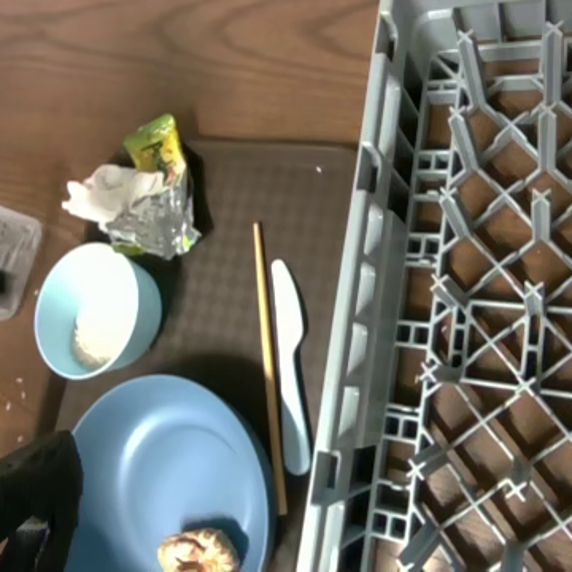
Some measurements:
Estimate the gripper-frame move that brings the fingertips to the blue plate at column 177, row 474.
14.4 centimetres to the left, 25.5 centimetres down, 25.4 centimetres forward.
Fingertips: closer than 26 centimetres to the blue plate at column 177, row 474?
No.
